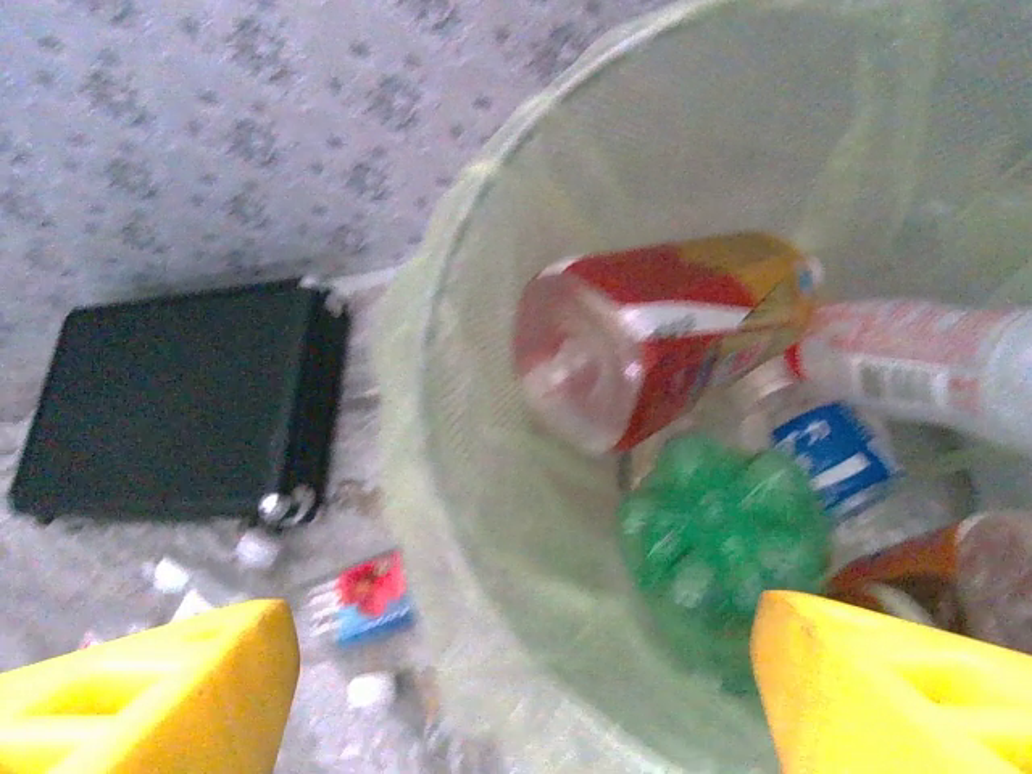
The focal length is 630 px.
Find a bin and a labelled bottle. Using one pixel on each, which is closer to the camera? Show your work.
Bin: pixel (858, 129), depth: about 24.7 cm
Labelled bottle: pixel (624, 334), depth: about 21.7 cm
Comparison: 21.7 < 24.7
Closer to the camera: labelled bottle
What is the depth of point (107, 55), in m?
0.387
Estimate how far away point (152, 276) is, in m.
0.626
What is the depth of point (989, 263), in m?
0.230
